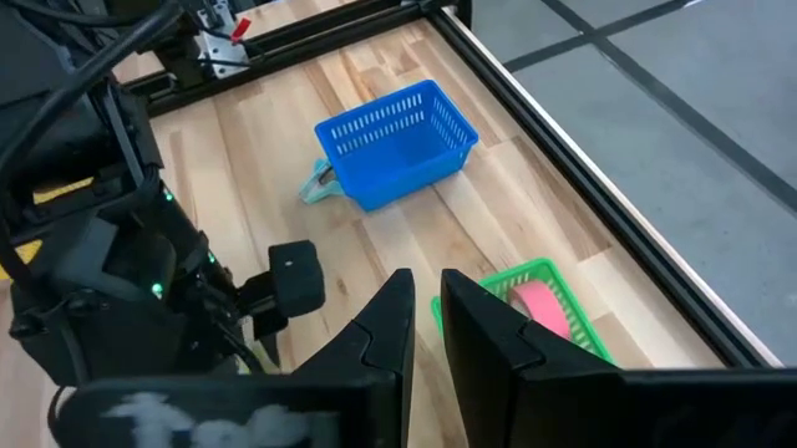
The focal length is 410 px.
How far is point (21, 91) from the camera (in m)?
0.18
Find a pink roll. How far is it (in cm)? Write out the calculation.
Position in the image: (532, 299)
Edge pixels: (515, 287), (565, 318)
Size in pixels = sqrt((565 - 515)^2 + (318 - 287)^2) = 59 px
True size ≈ 4.6 cm
Distance from the camera = focal length * true size / size in pixels = 410 * 4.6 / 59 = 32.0 cm
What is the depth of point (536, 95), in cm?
176.3
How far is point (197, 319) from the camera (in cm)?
23.5
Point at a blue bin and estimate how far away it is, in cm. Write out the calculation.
Position in the image: (396, 143)
Edge pixels: (380, 98), (421, 187)
Size in pixels = sqrt((421 - 380)^2 + (187 - 98)^2) = 98 px
True size ≈ 12.0 cm
Distance from the camera = focal length * true size / size in pixels = 410 * 12.0 / 98 = 50.2 cm
